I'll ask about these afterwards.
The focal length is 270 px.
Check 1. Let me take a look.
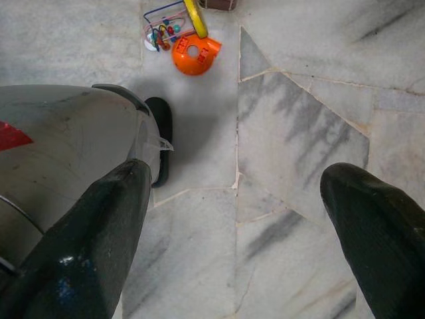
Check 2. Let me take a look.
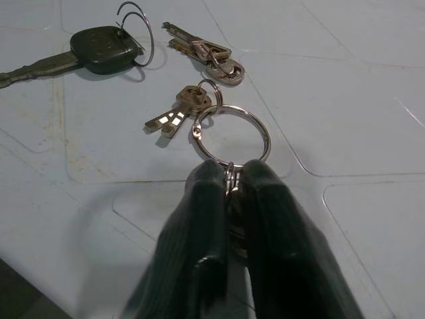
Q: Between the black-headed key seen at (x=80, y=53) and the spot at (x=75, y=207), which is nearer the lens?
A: spot at (x=75, y=207)
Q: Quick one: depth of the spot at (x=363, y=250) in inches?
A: 4.5
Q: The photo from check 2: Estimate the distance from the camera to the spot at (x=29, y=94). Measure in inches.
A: 5.1
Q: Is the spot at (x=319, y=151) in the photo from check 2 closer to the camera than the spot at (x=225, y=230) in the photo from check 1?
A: yes
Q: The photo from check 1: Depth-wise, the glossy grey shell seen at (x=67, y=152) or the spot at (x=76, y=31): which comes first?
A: glossy grey shell seen at (x=67, y=152)
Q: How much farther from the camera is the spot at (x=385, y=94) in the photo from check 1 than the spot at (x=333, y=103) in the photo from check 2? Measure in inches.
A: 18.2
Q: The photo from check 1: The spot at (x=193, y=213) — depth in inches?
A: 25.5
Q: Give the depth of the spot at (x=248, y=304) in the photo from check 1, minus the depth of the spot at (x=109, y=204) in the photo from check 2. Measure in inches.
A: 23.6
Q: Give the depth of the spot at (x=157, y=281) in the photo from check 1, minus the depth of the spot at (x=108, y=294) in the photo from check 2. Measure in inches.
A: 23.2
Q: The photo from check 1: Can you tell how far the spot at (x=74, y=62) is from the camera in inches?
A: 22.7
